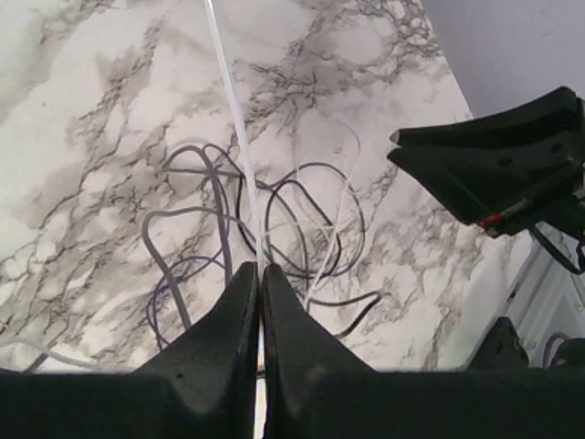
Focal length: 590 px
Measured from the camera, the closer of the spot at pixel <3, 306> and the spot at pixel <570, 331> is the spot at pixel <3, 306>.
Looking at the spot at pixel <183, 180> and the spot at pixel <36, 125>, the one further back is the spot at pixel <183, 180>.
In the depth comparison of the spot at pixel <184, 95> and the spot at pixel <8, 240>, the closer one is the spot at pixel <8, 240>.
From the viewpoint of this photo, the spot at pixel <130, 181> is 40.3 centimeters away.
